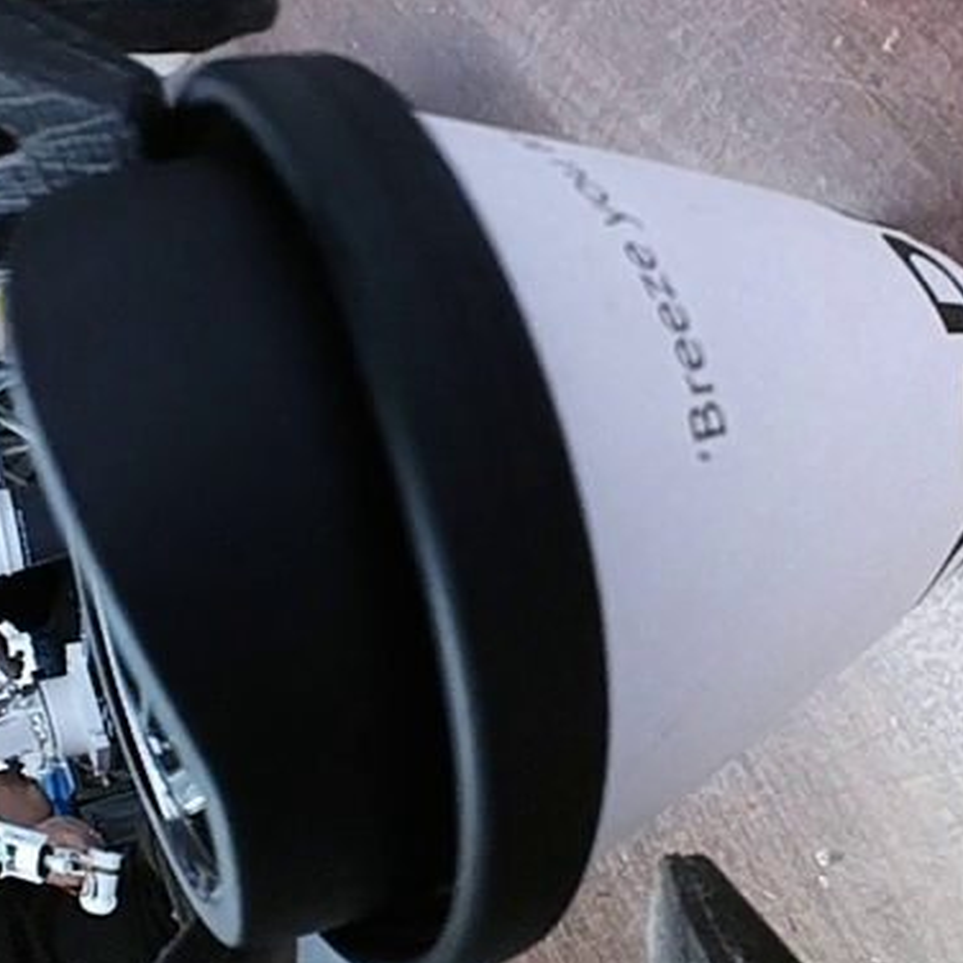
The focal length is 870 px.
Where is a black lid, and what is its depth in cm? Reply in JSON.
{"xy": [344, 382], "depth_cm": 5.0}
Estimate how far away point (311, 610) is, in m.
0.049
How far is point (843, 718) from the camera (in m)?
0.152
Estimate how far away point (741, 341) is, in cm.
6.7
